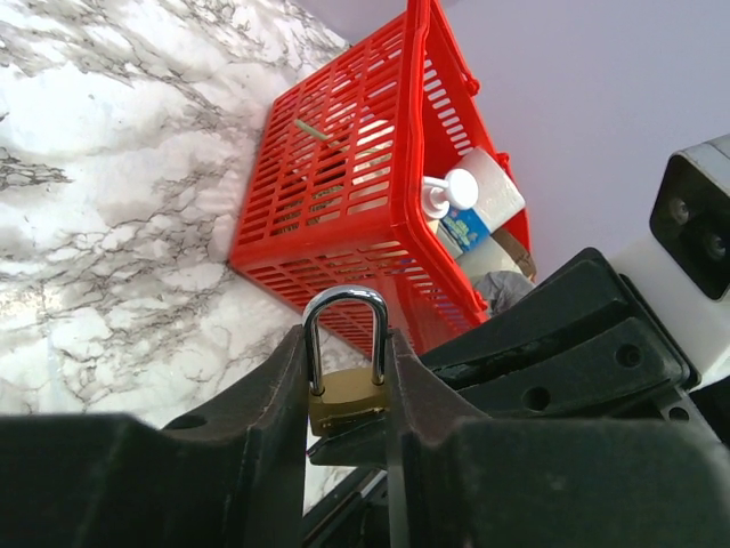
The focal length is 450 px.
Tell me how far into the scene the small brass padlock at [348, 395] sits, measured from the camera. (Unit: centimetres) 14.9
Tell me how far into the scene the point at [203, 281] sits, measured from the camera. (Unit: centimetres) 44.9
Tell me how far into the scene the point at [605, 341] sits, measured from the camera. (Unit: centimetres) 15.1
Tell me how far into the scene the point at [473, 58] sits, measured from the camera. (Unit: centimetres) 79.2
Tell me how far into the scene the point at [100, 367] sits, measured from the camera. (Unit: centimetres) 34.7
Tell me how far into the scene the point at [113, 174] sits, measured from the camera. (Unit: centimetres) 38.3
